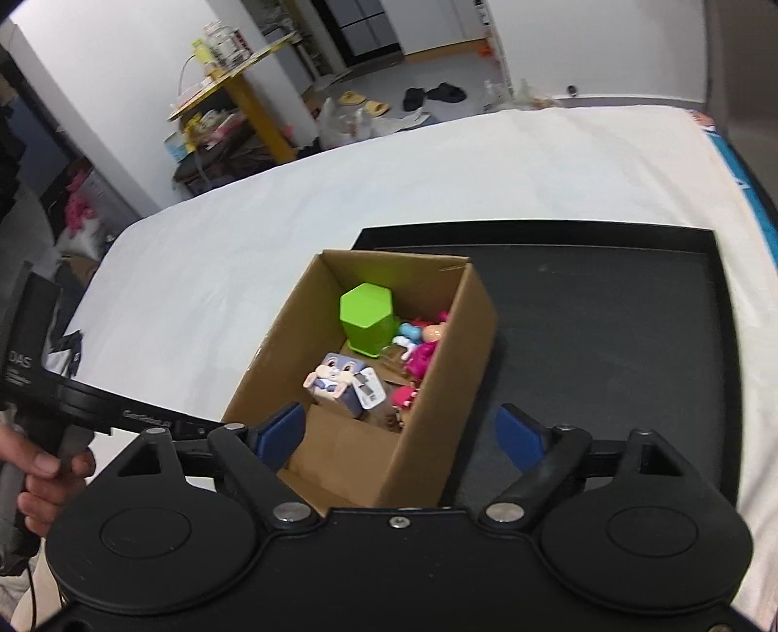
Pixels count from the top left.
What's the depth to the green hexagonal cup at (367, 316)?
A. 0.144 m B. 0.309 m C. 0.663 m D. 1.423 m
B.
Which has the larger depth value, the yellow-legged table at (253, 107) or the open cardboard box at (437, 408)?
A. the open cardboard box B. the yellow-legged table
B.
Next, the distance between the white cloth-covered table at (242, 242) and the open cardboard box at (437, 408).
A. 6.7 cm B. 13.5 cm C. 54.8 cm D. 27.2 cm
C.
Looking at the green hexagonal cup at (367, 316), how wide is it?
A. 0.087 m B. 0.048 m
B.
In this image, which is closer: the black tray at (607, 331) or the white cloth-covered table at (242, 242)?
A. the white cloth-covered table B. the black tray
B.
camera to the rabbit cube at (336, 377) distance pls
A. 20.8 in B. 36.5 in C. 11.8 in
C.
